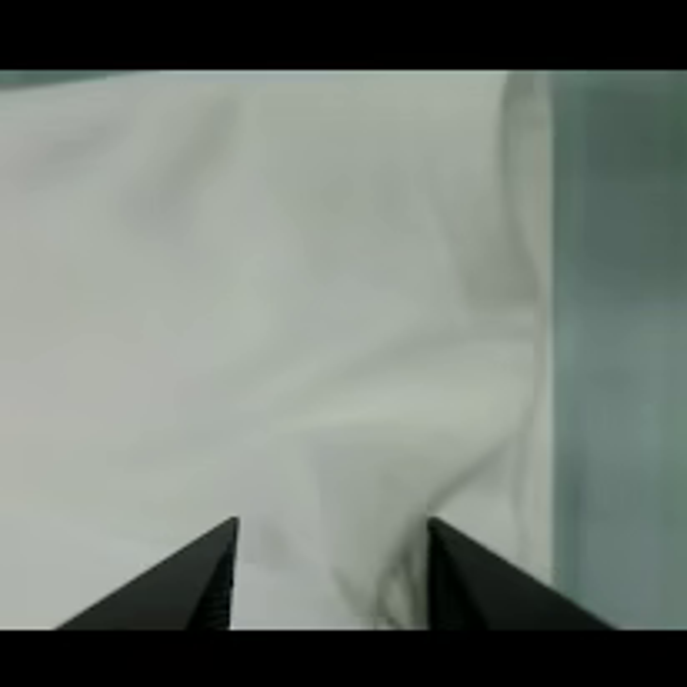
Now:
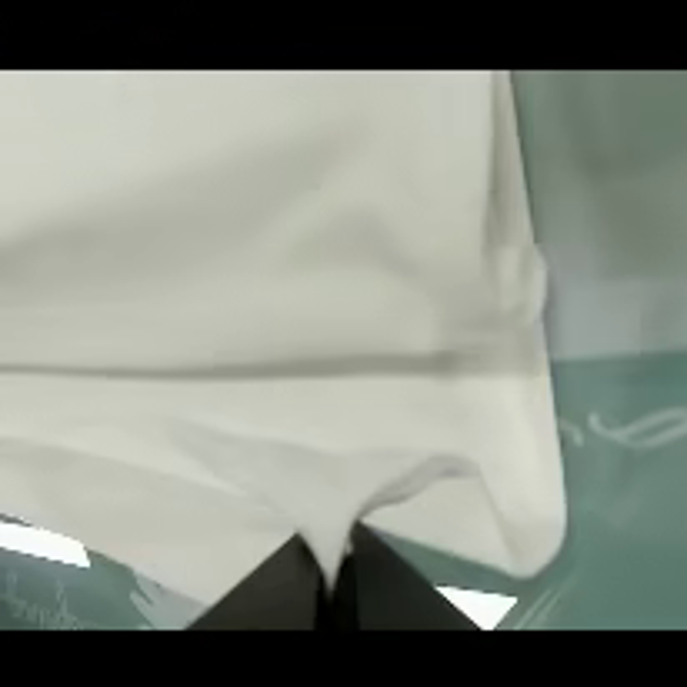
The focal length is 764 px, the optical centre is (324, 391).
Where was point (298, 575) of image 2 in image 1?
on the gripper
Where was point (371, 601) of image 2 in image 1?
on the gripper
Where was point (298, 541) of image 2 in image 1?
on the gripper
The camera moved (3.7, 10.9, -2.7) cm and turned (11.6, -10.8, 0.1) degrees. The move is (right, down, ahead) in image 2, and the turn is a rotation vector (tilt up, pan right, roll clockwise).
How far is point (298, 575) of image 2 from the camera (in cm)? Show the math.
Same point in image 1: it moves with the camera, so can't triangulate
Depth by eye ≈ 15.5 cm
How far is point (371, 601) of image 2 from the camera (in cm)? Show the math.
Same point in image 1: it moves with the camera, so can't triangulate
Depth by eye ≈ 14.6 cm
